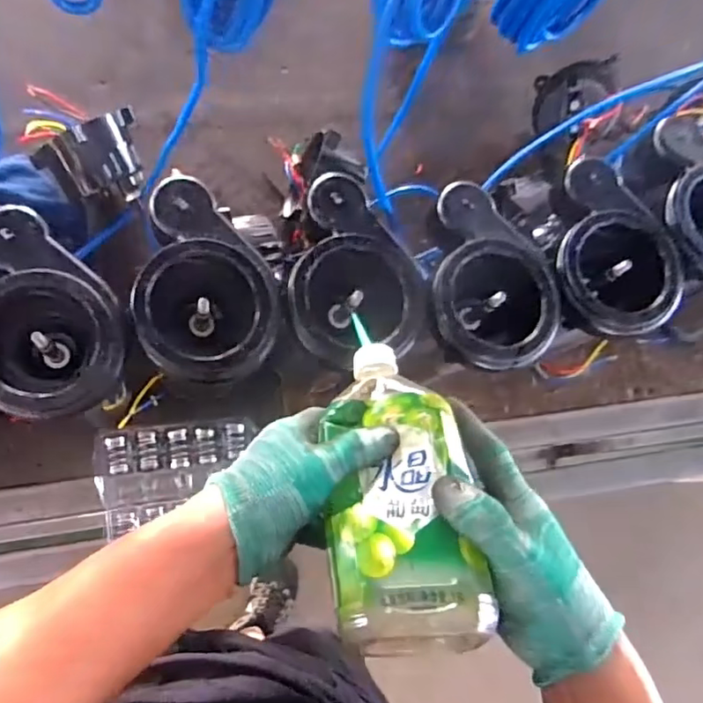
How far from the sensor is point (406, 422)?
380 mm

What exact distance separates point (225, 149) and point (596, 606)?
616mm

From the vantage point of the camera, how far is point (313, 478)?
337mm

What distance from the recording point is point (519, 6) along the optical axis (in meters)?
0.43

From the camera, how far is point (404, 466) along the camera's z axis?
1.192ft

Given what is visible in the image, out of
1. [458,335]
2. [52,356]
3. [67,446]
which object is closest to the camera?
[52,356]

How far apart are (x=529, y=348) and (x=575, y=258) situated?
0.10m

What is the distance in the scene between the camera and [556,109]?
774mm

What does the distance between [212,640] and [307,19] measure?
72.6cm

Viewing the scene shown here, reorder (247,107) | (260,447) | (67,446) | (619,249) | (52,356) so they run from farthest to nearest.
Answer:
(247,107) → (67,446) → (619,249) → (52,356) → (260,447)

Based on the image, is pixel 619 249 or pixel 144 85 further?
pixel 144 85

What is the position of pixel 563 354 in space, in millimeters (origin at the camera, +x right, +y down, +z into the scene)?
(255, 13, 743)

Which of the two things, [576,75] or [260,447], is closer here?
[260,447]

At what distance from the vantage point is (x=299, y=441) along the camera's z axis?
1.188 feet

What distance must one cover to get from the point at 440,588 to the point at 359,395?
14.5 cm

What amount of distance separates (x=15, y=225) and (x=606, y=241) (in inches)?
21.08

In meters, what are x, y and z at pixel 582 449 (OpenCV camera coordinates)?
(0.538, 0.249, 1.399)

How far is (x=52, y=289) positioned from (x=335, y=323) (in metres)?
0.24

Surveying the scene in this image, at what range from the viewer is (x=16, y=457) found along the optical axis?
61.9cm

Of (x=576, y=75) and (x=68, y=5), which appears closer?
(x=68, y=5)

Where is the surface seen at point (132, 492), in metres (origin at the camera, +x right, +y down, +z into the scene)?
(-0.233, 0.152, 0.560)

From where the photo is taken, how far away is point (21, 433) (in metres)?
0.62

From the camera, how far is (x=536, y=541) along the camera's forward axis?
332mm
